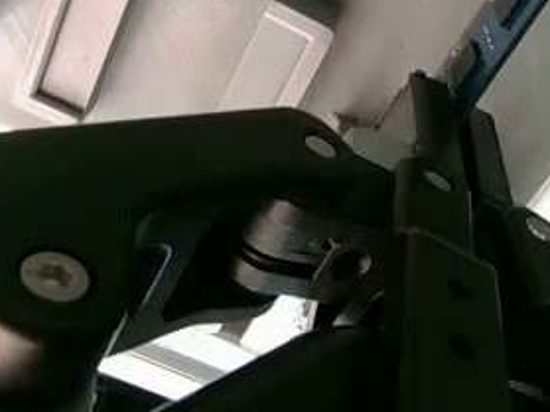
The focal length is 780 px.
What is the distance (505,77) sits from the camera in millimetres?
199

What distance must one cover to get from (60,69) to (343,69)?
0.07m

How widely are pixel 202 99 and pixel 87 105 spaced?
0.03m

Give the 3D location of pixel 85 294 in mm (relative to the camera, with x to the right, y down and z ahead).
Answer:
(-18, 9, 79)

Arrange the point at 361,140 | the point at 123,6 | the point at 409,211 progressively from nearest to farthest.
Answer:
the point at 409,211 < the point at 361,140 < the point at 123,6

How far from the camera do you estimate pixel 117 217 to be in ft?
0.29

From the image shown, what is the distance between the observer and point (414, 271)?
0.305 ft

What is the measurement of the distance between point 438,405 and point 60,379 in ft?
0.12

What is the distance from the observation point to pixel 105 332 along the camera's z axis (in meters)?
0.08

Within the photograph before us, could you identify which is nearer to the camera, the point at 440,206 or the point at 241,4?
the point at 440,206

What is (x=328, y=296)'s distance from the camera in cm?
11.3

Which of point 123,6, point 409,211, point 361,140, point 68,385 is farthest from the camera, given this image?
point 123,6

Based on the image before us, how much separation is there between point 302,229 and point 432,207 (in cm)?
2.0

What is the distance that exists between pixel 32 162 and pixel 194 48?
120 mm

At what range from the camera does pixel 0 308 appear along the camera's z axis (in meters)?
0.07

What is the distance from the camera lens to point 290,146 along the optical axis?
11.6cm

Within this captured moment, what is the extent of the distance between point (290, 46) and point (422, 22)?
0.03m

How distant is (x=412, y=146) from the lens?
0.466ft

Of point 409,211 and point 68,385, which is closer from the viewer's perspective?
point 68,385

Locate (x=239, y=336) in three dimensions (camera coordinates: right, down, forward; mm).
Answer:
(-11, 44, 270)

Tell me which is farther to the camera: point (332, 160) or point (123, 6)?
point (123, 6)

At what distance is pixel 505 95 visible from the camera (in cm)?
20.2

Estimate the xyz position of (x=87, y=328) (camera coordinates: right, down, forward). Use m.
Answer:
(-0.017, 0.011, 0.076)
